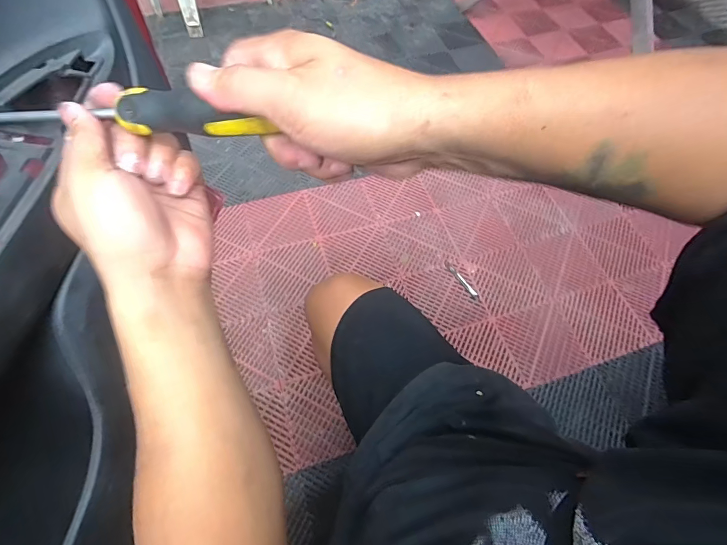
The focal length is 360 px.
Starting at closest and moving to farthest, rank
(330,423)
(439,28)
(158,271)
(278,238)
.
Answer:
(158,271), (330,423), (278,238), (439,28)

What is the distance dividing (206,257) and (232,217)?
0.966 meters

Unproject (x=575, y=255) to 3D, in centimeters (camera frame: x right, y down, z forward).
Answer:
(66.7, -5.4, 113.9)

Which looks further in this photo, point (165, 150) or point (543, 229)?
point (543, 229)

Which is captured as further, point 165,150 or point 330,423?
point 330,423

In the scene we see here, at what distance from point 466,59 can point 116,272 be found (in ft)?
5.862

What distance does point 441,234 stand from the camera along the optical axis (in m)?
1.156

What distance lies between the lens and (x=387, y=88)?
181 millimetres

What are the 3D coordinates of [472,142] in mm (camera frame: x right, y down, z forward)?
(59, -70, 194)

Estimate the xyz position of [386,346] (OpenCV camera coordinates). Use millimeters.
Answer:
(38, 119, 581)

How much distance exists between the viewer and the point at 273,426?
2.881 ft

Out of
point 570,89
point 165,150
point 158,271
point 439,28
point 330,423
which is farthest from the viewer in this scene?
point 439,28

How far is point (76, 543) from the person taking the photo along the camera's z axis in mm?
324

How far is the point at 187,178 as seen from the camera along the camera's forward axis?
0.260 m

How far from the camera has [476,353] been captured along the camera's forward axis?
977mm

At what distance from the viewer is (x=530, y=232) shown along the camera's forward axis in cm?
117.4

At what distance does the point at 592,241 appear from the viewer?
114.3 cm

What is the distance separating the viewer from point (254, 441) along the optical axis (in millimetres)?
278

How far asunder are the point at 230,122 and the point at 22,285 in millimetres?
183

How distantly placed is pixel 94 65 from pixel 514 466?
488 millimetres

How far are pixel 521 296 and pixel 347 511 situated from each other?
79.8 centimetres

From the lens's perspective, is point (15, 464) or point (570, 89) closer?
point (570, 89)

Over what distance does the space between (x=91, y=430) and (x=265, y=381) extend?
2.015 feet
